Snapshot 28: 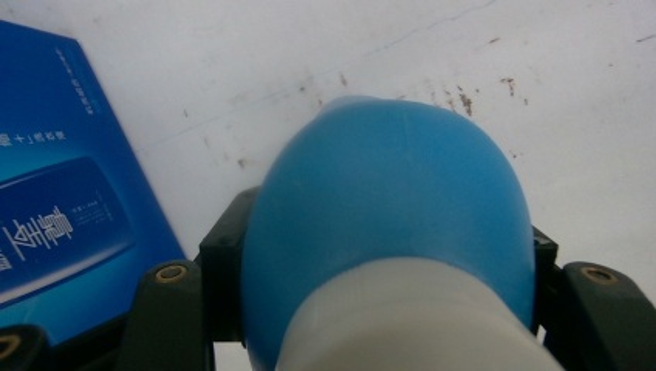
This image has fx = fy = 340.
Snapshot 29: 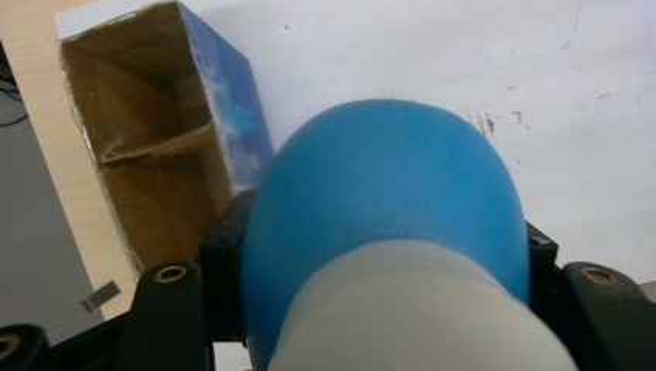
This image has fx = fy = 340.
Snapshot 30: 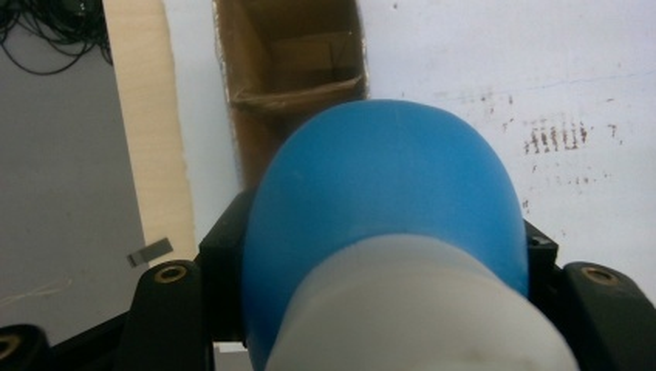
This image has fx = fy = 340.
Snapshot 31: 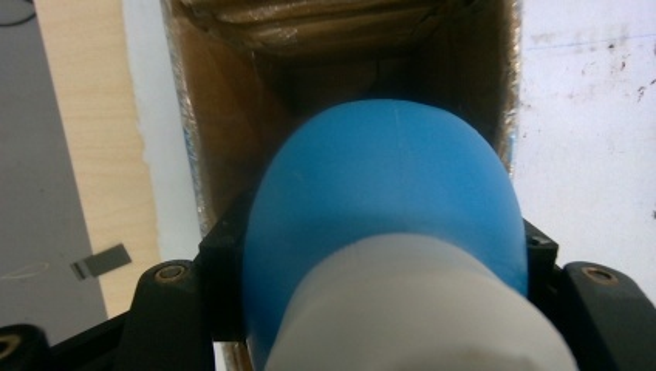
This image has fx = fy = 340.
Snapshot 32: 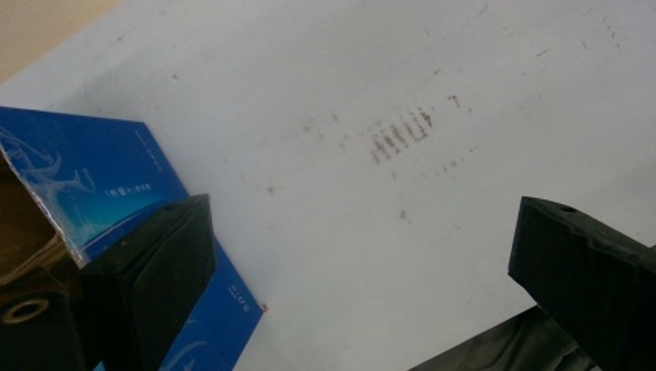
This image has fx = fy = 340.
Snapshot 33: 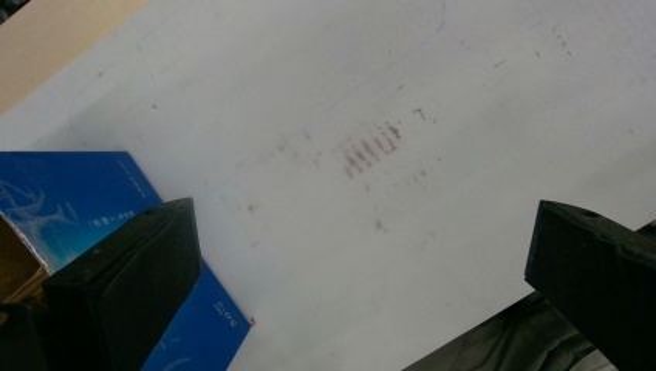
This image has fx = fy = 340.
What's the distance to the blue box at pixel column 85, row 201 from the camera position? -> 10.9 inches
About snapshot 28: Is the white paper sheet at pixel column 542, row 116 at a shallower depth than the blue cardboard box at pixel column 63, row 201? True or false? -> false
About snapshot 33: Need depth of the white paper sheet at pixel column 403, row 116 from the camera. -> 14.3 inches
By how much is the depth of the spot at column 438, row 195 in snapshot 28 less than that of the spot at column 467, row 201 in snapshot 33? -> 11.8 inches
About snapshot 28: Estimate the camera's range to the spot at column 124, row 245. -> 9.0 inches
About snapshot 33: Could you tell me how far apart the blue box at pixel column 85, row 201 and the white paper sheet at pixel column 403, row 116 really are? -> 12.1 inches
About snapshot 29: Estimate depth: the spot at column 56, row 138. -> 17.5 inches
